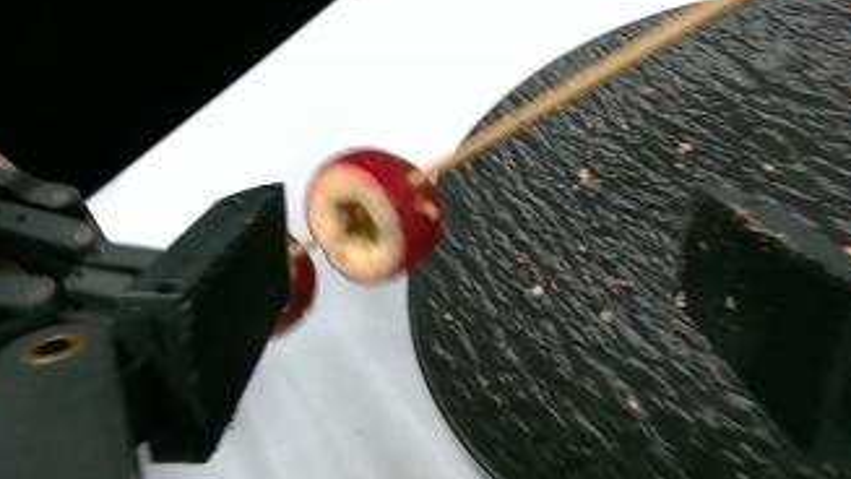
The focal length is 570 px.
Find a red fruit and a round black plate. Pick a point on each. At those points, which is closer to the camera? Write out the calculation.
Red fruit: pixel (376, 212), depth ≈ 11.7 cm
Round black plate: pixel (815, 105), depth ≈ 19.0 cm
Depths: 11.7 < 19.0
Closer: red fruit
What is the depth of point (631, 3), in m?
0.299
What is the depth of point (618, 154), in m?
0.219
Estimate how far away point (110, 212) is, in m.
0.437
